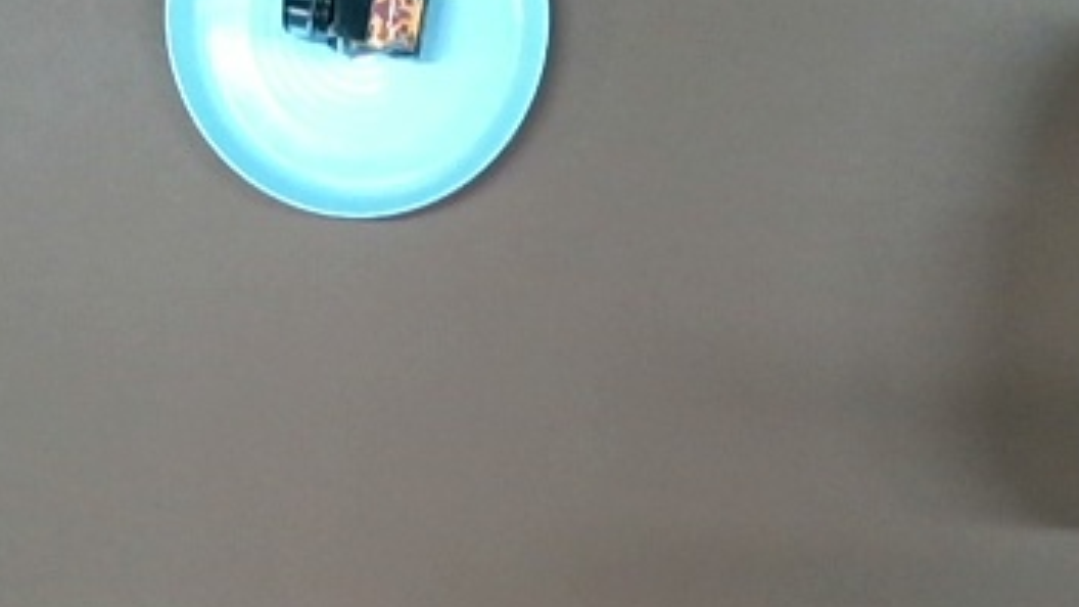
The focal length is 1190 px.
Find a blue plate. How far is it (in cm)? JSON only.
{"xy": [341, 136], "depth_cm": 59.0}
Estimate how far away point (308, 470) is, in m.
0.633
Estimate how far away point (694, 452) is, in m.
0.624
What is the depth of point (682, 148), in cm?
59.2
